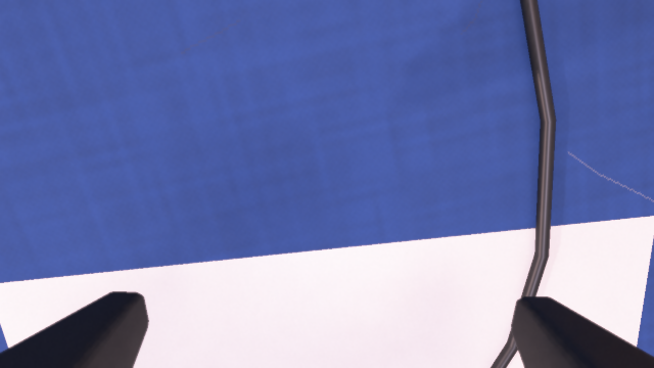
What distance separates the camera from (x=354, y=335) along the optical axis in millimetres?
168

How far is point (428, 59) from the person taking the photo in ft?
0.463

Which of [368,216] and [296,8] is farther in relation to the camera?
[368,216]

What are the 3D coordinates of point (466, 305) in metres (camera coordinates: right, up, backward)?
(0.049, -0.042, -0.168)

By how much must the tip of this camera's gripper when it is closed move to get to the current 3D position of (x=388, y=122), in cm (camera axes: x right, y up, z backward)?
(1.8, 4.6, -4.4)

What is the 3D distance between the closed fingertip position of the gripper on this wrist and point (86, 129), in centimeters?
9.0

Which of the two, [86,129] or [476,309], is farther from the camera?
[476,309]

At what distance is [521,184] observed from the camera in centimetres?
15.6

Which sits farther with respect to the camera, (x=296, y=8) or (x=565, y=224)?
(x=565, y=224)

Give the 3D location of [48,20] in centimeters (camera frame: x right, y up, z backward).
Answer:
(-7.5, 4.4, -12.9)

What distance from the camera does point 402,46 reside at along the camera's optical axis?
5.48 inches

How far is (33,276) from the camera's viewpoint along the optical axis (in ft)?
0.495

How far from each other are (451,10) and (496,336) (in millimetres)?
114

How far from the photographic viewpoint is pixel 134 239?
0.150 meters

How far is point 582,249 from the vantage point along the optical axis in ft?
0.542

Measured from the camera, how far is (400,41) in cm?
13.9

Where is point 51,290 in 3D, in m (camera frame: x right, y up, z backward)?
(-0.088, -0.034, -0.153)

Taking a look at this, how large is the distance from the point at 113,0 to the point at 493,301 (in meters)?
0.152

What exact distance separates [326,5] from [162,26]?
1.80 inches

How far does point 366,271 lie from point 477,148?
0.054 m

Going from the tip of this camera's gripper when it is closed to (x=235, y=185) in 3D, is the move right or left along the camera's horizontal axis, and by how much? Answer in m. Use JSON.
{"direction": "left", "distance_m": 0.029}

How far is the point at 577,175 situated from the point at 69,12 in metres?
0.160

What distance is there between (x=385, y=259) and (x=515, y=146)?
55 millimetres

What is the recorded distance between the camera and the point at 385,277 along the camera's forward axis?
0.531 ft
